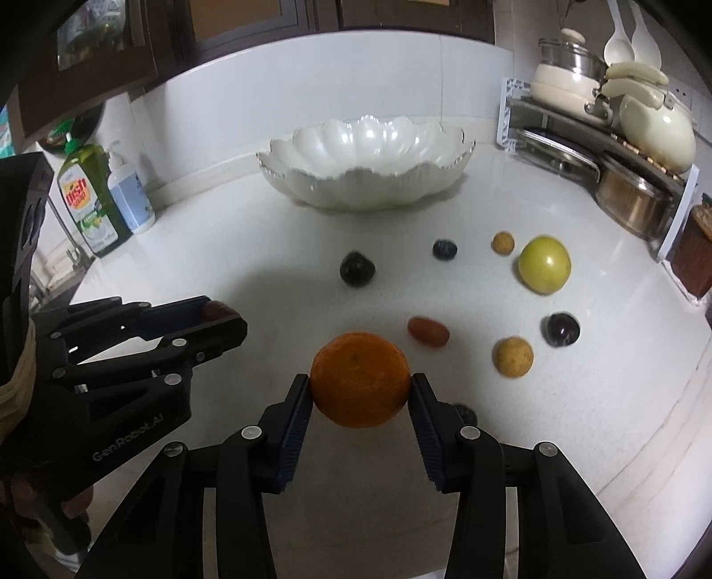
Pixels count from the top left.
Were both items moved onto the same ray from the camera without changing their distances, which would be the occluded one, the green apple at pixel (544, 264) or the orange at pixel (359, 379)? The green apple.
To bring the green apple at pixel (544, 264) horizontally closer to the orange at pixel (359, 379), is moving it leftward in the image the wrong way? No.
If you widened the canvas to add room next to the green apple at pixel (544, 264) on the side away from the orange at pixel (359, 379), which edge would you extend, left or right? Right.
